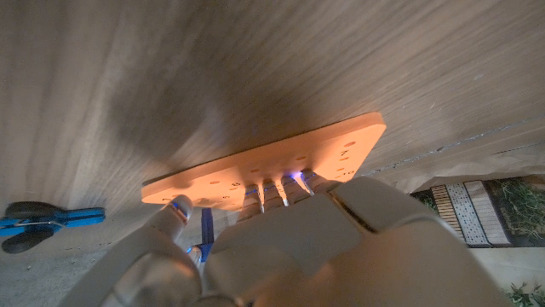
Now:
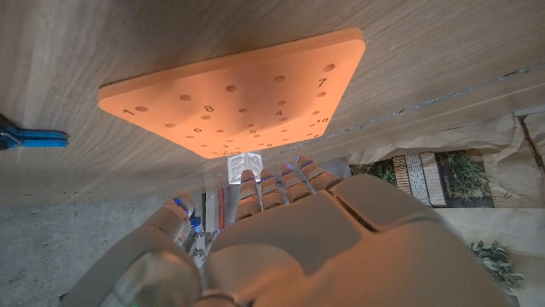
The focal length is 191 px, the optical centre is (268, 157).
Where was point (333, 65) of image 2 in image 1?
[354, 142]
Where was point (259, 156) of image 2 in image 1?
hidden
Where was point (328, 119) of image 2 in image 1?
[354, 171]
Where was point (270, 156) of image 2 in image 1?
hidden
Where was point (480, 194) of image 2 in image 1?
out of view
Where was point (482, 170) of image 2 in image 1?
out of view
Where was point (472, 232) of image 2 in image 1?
out of view
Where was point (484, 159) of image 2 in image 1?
out of view
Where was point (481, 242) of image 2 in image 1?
out of view
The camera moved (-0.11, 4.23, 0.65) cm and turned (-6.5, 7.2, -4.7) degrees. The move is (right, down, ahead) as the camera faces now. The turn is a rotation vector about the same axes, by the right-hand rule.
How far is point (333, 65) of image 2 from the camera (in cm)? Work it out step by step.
In image 1: (354, 142)
Lens distortion: small, but non-square pixels can throw off triangulation
Depth by eye ≈ 15.0 cm
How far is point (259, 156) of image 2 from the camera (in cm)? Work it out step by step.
In image 1: hidden, so can't triangulate
Depth by eye ≈ 40.2 cm
